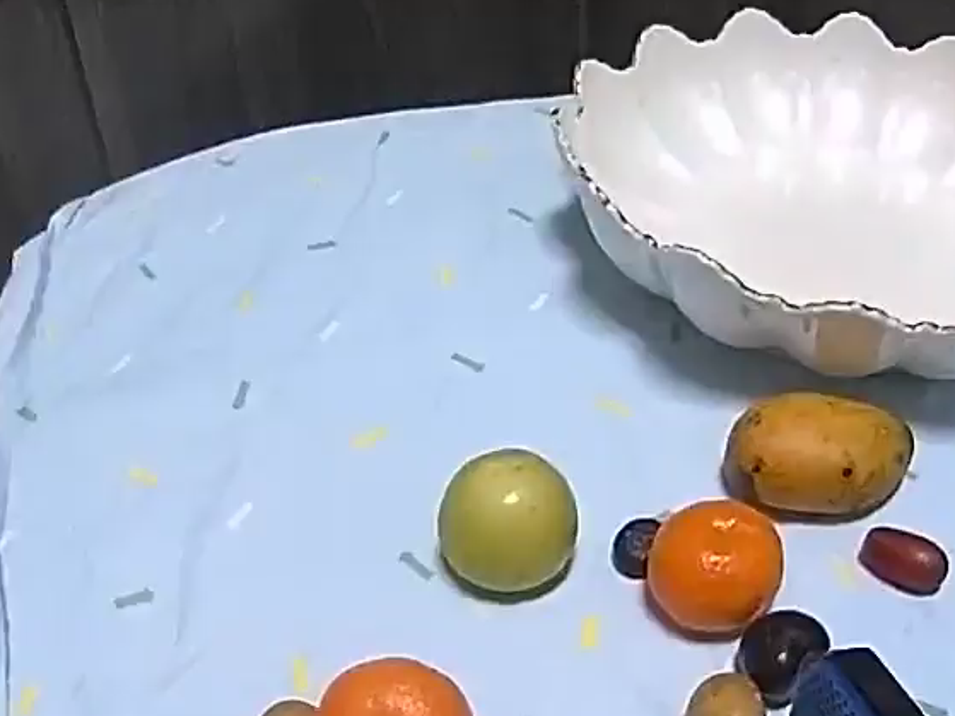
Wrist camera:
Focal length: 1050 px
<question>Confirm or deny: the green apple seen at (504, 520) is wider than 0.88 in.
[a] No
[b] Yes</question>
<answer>b</answer>
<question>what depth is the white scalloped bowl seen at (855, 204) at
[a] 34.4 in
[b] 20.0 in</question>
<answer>b</answer>
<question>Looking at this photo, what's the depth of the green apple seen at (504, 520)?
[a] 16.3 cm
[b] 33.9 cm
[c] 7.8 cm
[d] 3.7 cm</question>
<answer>b</answer>
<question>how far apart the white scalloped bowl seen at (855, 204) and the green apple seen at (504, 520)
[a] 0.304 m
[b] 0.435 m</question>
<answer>a</answer>
